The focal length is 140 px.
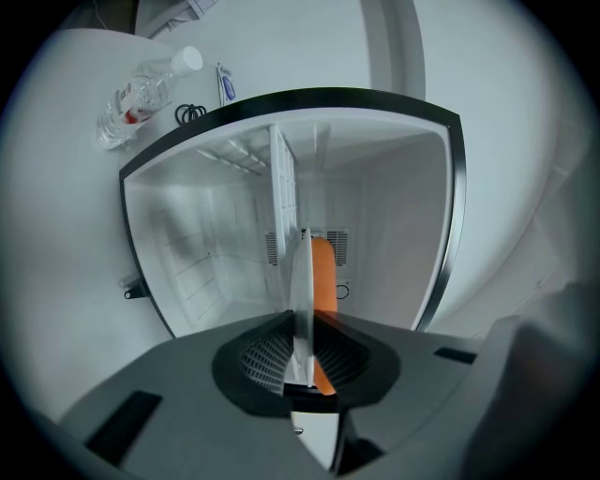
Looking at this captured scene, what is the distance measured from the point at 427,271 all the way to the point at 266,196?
12.41 inches

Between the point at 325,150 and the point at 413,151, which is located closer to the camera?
the point at 413,151

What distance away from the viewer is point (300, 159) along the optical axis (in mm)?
189

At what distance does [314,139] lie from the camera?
12.3cm

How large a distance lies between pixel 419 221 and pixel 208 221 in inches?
16.79

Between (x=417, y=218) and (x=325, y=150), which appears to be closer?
(x=417, y=218)

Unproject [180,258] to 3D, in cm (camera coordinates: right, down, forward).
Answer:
(-26.1, 3.8, 25.2)

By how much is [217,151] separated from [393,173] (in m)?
0.216

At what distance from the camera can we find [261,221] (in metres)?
0.331

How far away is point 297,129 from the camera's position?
0.344 ft

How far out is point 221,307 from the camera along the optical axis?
0.358 metres

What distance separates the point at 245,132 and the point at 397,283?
0.252m

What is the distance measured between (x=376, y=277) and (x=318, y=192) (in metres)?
0.212

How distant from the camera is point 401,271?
16.5 centimetres

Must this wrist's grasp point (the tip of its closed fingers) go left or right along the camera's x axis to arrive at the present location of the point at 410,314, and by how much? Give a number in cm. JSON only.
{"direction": "right", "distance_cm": 12.8}

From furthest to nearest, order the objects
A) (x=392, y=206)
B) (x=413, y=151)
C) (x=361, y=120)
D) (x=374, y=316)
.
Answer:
(x=374, y=316) → (x=392, y=206) → (x=413, y=151) → (x=361, y=120)

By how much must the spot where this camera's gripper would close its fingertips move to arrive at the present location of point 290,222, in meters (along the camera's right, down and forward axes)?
(-0.019, -0.073, 0.041)

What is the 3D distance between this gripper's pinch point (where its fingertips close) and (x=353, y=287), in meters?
0.287

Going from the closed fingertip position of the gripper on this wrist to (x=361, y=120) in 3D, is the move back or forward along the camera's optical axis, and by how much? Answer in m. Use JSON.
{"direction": "back", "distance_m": 0.022}

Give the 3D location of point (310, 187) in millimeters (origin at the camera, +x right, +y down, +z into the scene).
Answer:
(22, -118, 298)

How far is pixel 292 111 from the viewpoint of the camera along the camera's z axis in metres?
0.086

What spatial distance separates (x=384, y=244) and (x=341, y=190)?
0.491 ft

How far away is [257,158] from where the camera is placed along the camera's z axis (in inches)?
6.71

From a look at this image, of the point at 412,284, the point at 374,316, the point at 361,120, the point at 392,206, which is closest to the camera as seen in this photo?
the point at 361,120

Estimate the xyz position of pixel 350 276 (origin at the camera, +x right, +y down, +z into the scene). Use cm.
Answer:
(12.7, 9.1, 34.7)

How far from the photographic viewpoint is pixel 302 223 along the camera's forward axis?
0.323 m

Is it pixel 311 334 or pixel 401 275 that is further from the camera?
pixel 401 275
